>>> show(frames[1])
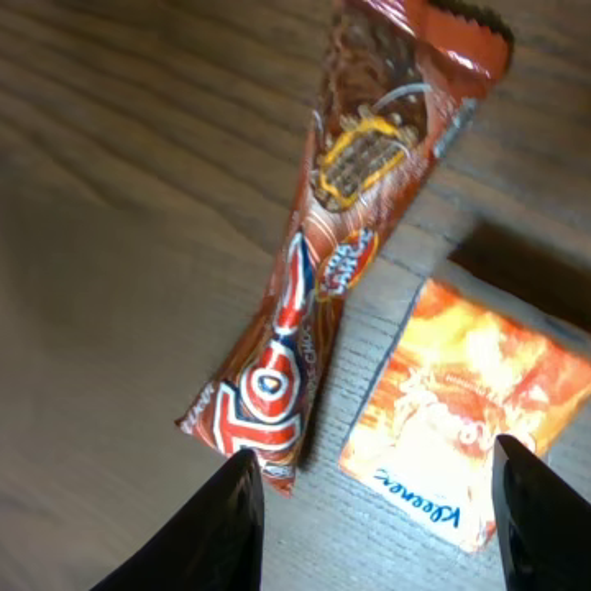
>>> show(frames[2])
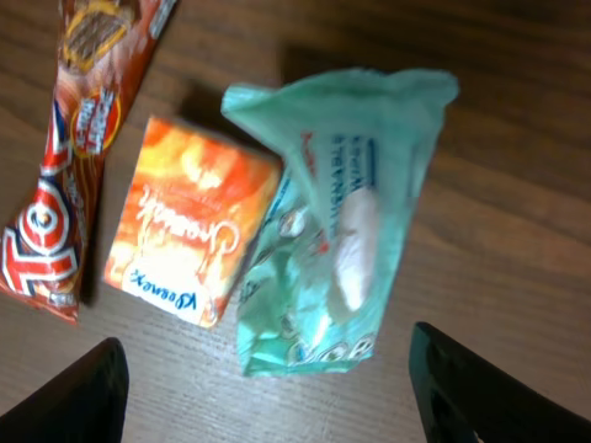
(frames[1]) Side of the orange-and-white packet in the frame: right.
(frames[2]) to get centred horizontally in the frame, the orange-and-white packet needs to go right.
